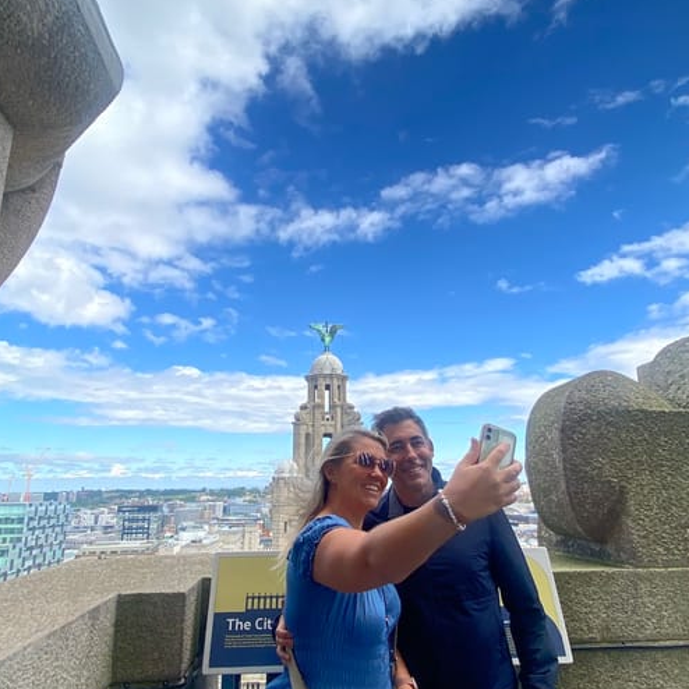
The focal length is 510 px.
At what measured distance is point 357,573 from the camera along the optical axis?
1.15 metres

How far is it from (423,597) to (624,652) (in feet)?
3.67

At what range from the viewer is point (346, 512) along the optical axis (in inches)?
57.5

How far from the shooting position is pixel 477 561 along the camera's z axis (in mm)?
1731

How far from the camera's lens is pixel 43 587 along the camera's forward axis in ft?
7.02

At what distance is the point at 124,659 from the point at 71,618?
448 millimetres

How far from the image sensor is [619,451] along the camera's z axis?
228cm

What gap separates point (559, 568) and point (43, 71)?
2.99 m

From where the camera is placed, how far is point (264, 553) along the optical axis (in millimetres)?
2200

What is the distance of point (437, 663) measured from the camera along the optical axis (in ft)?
5.42

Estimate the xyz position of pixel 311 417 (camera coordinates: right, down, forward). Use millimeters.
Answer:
(-3145, 7207, 49061)

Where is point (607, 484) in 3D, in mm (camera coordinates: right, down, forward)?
(1181, 634, 2262)

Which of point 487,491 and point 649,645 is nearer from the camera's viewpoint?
point 487,491

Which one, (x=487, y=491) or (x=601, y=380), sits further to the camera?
(x=601, y=380)

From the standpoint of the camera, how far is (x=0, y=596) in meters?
1.99

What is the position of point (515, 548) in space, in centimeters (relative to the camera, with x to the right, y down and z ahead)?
(61, 73, 179)

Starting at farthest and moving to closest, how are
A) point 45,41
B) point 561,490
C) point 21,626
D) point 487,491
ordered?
point 561,490 → point 45,41 → point 21,626 → point 487,491

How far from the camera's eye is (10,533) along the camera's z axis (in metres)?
19.1

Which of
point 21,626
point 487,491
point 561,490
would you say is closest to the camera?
point 487,491

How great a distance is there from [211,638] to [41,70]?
2345mm

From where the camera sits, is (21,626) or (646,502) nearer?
(21,626)

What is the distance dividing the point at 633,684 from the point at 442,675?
3.56ft

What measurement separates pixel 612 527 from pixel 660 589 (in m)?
0.30
